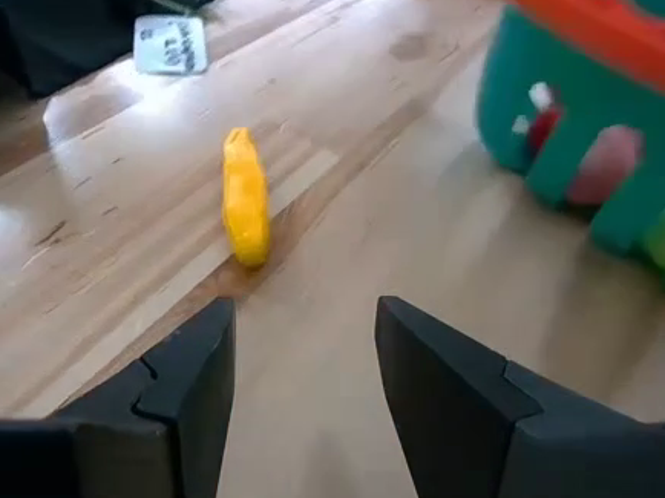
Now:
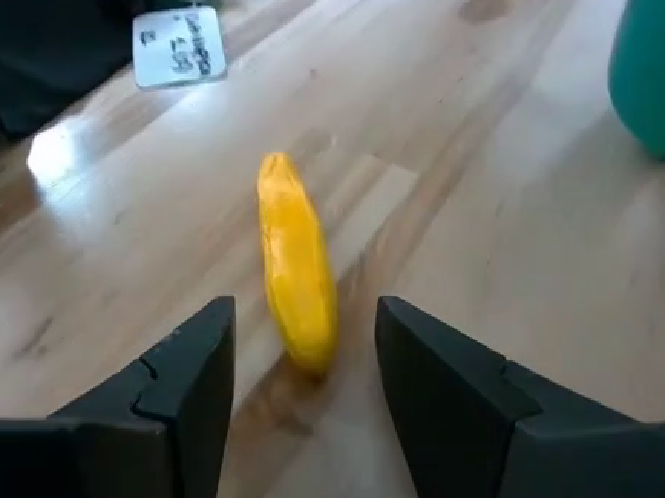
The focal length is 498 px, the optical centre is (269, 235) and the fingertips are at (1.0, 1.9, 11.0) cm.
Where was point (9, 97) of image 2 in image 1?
[35, 65]
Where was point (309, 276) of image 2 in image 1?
[253, 205]
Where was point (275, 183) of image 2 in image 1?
[236, 147]
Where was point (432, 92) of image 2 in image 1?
[359, 105]
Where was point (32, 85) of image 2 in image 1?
[53, 58]
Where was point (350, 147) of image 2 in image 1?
[293, 133]
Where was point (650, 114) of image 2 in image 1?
[501, 136]
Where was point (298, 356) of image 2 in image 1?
[241, 257]
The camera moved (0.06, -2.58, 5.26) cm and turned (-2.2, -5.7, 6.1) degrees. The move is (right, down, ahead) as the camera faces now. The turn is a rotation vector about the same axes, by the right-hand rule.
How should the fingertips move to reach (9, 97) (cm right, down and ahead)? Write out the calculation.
Match in image 1: (35, 65)
Lens distortion: small
Without the rotation = (35, 65) rotated by (2.2, 5.7, -6.1) degrees = (73, 74)
Shift in x = 73 - 9 = 64 px
Pixels from centre = 73 - 269 = -196 px
Depth = (focal length * move right - pixels from centre * move ahead) / shift = (498 * 0.06 - (-196) * 5.26) / 64 = (29.88 - (-1030.96)) / 64 = 1060.84 / 64 = 16.6 cm
Right of the camera: about -8.8 cm
Down from the camera: about -4.7 cm
From the fingertips = (right, down, depth) - fingertips = (-8.8, -4.7, 16.6) - (1.0, 1.9, 11.0) = (-9.8, -6.6, 5.6) cm
Between the fingers? no
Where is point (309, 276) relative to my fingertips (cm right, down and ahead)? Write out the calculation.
Match in image 1: (253, 205)
Lens distortion: small
Without the rotation = (253, 205) rotated by (2.2, 5.7, -6.1) degrees = (298, 185)
Shift in y = 185 - 276 = -91 px
Pixels from centre = 185 - 235 = -50 px
Depth = (focal length * move down - pixels from centre * move ahead) / shift = (498 * (-2.58) - (-50) * 5.26) / (-91) = (-1284.84 - (-263)) / (-91) = -1021.84 / (-91) = 11.2 cm
Right of the camera = (x - centre x) * depth / focal length = (309 - 269) * 11.2 / 498 = 0.9 cm
Down from the camera = (y - centre y) * depth / focal length = (276 - 235) * 11.2 / 498 = 0.9 cm
From the fingertips = (right, down, depth) - fingertips = (0.9, 0.9, 11.2) - (1.0, 1.9, 11.0) = (-0.1, -1.0, 0.2) cm
Between the fingers? maybe
